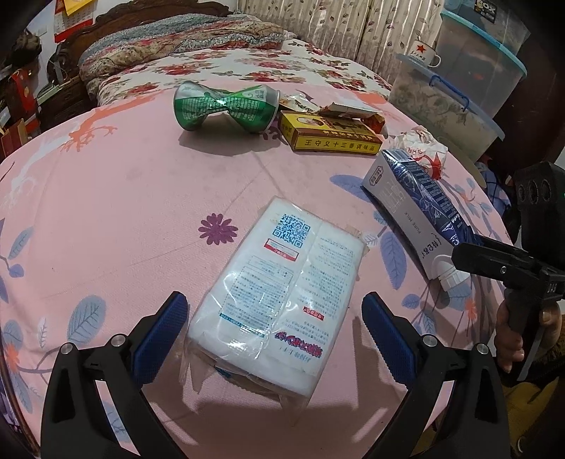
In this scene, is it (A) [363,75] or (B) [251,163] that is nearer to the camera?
(B) [251,163]

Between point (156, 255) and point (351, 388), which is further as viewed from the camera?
point (156, 255)

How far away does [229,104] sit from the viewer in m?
0.164

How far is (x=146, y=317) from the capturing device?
0.262 feet

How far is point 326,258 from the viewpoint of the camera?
11.0 centimetres

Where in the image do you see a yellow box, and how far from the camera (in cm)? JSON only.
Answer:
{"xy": [332, 136], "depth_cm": 21.2}

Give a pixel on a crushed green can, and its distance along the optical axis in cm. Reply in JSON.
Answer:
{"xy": [225, 106], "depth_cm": 16.4}

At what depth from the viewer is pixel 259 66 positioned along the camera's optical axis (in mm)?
708

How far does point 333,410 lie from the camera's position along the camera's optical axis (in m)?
0.095

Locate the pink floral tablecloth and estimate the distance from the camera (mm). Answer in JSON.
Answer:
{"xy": [105, 212], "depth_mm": 136}

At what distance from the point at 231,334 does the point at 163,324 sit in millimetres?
31

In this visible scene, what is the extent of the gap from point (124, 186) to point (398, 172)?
0.237m

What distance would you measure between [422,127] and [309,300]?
0.345m

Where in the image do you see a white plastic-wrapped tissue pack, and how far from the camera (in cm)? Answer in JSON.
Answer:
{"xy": [282, 282], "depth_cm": 9.8}

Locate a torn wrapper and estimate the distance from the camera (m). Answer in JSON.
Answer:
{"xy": [339, 111], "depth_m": 0.219}

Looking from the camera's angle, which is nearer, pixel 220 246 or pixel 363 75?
pixel 220 246

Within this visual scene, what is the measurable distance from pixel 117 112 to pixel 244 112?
257mm

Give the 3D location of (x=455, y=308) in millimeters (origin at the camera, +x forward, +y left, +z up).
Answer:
(150, -174, -69)

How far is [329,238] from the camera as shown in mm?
118

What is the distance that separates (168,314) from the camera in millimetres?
86

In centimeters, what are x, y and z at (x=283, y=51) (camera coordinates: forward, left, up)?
(105.2, -4.5, 124.5)

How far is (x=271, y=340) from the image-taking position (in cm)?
8.3

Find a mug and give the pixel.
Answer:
[426, 53]
